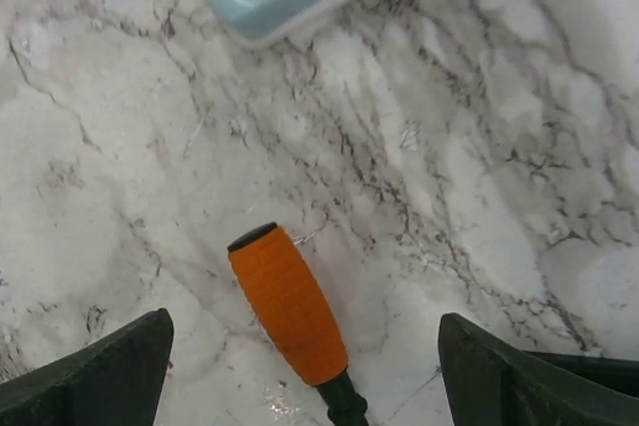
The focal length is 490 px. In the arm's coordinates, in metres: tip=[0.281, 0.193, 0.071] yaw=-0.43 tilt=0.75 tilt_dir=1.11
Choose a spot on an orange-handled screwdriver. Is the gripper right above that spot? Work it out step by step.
Orange-handled screwdriver: pixel (282, 290)
Where the gripper would land: (303, 306)
Error right in the picture: about -0.007 m
Error up in the picture: about 0.007 m
Picture right, in the arm's axes = (cos(yaw), sin(yaw)) = (cos(-0.43), sin(-0.43)) = (0.909, -0.417)
Picture up, in the arm's axes = (-sin(yaw), cos(yaw)) = (0.417, 0.909)
Move = error right * picture right + error up * picture up = -0.007 * (0.909, -0.417) + 0.007 * (0.417, 0.909) = (-0.003, 0.009) m
Target = tip + move = (0.281, 0.193) + (-0.003, 0.009) = (0.278, 0.202) m
Distance to move = sqrt((-0.003)^2 + 0.009^2) = 0.009 m
Lined up (within 0.02 m)? 0.009 < 0.02, so yes
